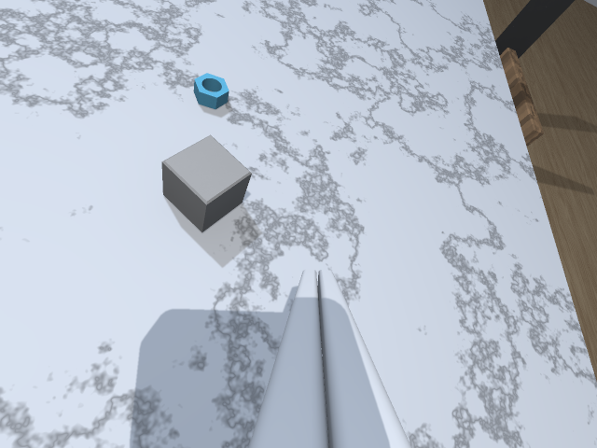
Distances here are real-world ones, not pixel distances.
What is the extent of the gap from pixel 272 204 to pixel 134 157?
0.080 meters

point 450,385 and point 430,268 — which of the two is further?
point 430,268

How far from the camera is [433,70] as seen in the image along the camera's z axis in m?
0.335

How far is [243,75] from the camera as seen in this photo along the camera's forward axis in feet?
0.800

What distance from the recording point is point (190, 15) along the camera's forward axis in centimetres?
25.7

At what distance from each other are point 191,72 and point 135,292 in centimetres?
15.5

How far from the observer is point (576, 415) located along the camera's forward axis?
19.4 centimetres

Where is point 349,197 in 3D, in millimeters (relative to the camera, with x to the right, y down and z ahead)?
(33, -17, 219)

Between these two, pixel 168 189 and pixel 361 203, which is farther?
pixel 361 203

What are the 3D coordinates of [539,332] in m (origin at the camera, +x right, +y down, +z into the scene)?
(0.154, 0.070, 0.215)

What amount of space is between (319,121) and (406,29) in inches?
7.95

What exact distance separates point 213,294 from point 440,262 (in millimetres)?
144

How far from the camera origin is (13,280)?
0.139m

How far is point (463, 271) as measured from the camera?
220 mm

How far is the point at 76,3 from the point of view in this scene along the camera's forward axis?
0.226 m

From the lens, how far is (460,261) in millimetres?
223

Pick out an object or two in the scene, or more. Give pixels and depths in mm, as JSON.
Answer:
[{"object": "cube", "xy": [204, 182], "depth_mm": 155}, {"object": "nut", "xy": [214, 86], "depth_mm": 222}]

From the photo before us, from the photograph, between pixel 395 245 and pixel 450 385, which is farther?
pixel 395 245
